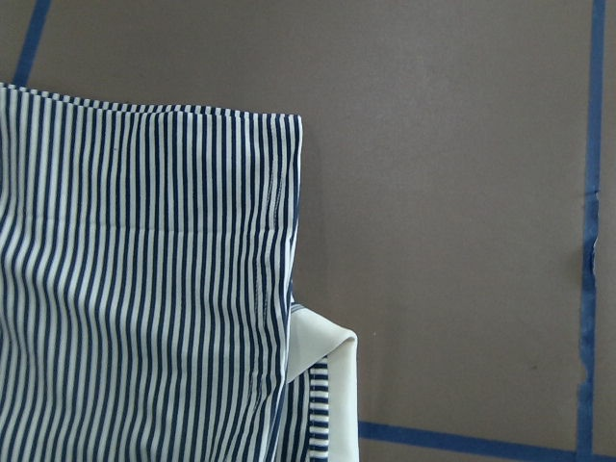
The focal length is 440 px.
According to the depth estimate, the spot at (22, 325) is 273 millimeters from the camera.
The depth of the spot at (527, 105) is 320 millimeters.
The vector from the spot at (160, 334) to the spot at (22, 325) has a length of 86 millimeters.
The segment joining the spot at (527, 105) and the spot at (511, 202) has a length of 75 millimeters.
